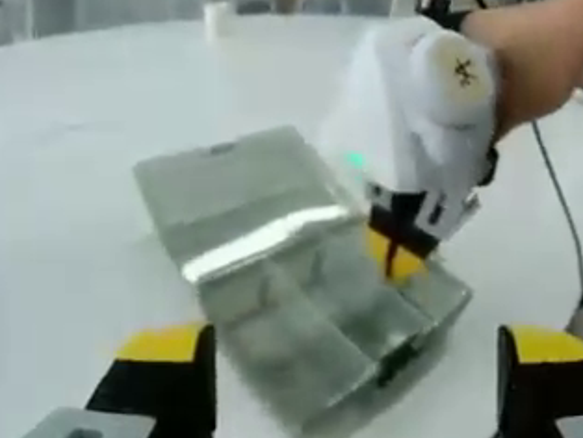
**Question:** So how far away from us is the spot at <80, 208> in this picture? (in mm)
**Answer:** 366 mm

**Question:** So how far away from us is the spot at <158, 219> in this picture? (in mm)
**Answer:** 288 mm

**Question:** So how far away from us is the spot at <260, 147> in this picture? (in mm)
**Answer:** 359 mm

